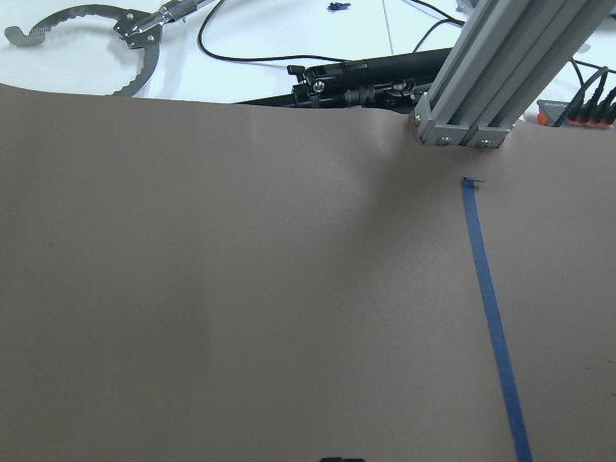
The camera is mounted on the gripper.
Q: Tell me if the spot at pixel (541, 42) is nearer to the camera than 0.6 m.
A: yes
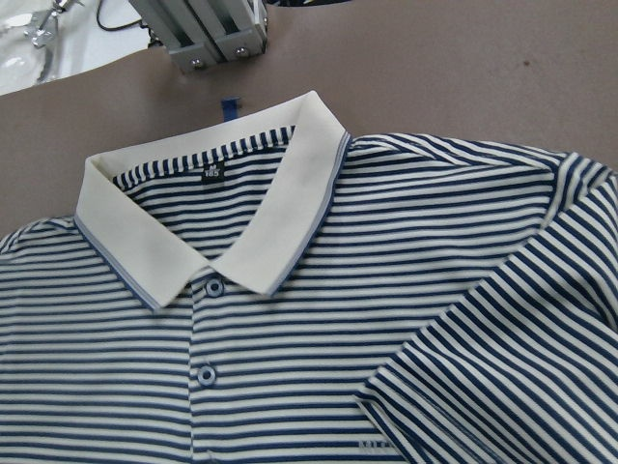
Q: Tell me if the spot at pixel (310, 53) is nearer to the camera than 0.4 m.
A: yes
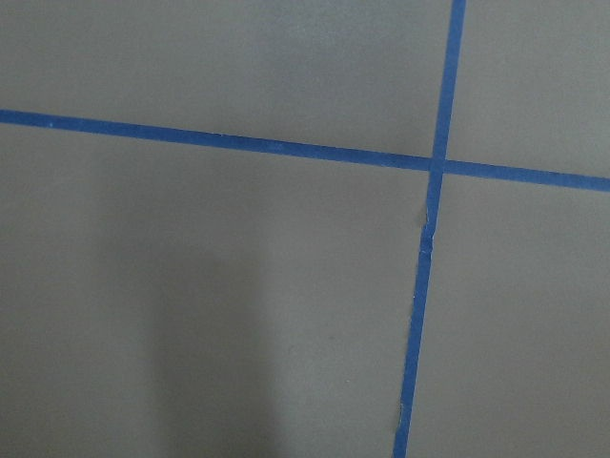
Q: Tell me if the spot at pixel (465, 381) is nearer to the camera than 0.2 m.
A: no
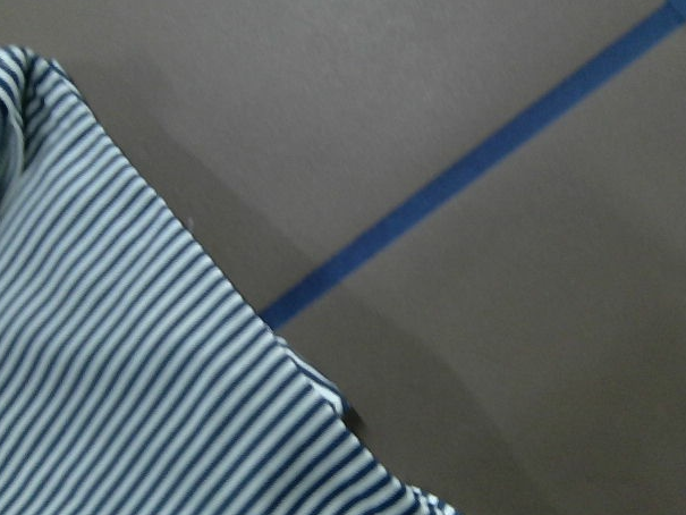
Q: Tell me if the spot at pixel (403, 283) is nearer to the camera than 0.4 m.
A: yes
